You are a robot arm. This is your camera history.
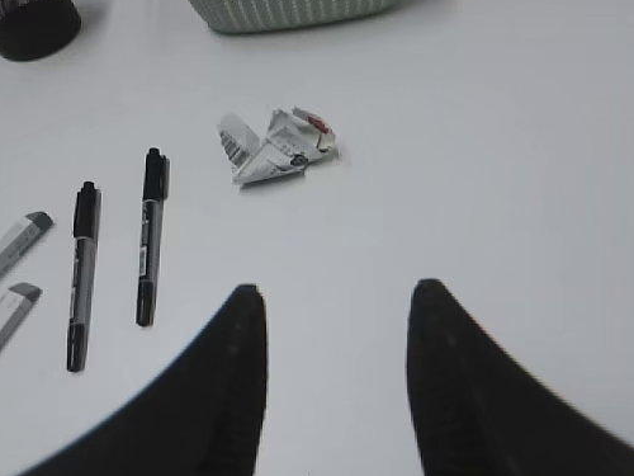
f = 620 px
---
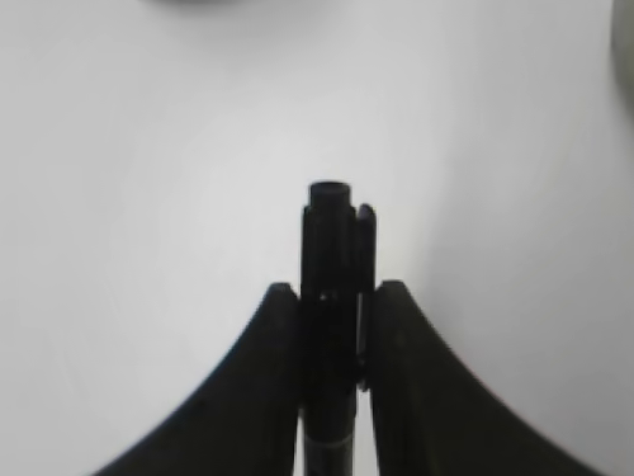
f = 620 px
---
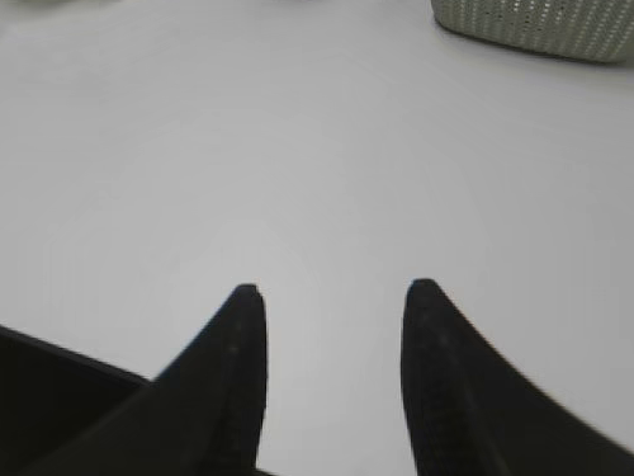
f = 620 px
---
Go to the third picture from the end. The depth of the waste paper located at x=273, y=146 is 43.1 cm.
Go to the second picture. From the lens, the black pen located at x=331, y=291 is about 11.2 cm away.
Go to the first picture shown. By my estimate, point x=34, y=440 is 35.8 cm from the camera.
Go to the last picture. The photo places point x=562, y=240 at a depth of 39.7 cm.
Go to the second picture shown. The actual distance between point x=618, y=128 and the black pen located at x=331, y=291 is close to 18.5 cm.
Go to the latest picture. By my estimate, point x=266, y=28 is 53.1 cm from the camera.
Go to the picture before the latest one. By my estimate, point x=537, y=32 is 24.6 cm from the camera.
